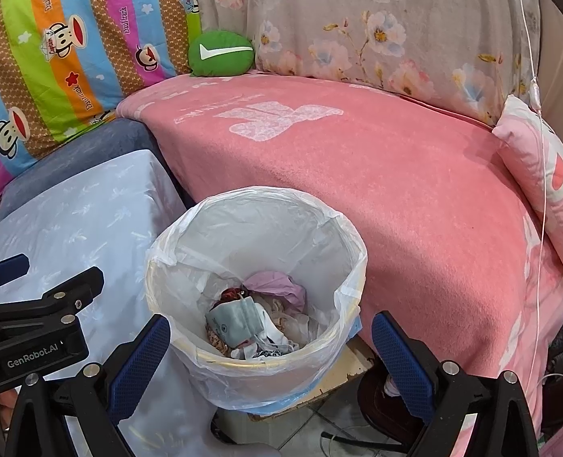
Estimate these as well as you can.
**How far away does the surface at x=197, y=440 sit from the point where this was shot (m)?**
0.144

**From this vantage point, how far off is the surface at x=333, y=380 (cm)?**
37.6

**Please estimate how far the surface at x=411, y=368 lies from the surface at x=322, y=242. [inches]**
10.7

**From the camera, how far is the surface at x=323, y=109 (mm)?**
566

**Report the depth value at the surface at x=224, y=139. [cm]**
44.9

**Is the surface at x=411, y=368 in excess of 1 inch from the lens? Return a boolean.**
true

